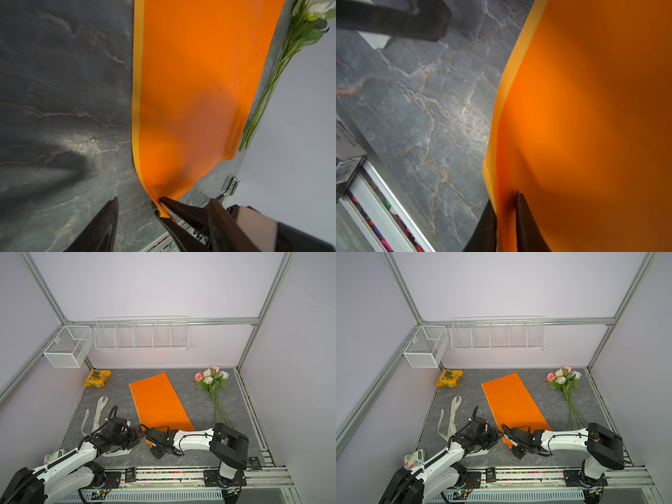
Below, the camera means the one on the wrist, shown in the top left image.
<question>Depth estimate for the orange paper sheet seen at (196, 76), please. Answer in mm. Digits only.</question>
<answer>155</answer>
<question>Which one is less deep in the scene, point (41, 230) or point (328, 76)?</question>
<answer>point (41, 230)</answer>
<question>Say the depth of point (132, 114). Answer in mm. Digits only.</question>
<answer>113</answer>
<question>distance camera point (152, 174)
Answer in mm. Digits only.</question>
<answer>161</answer>
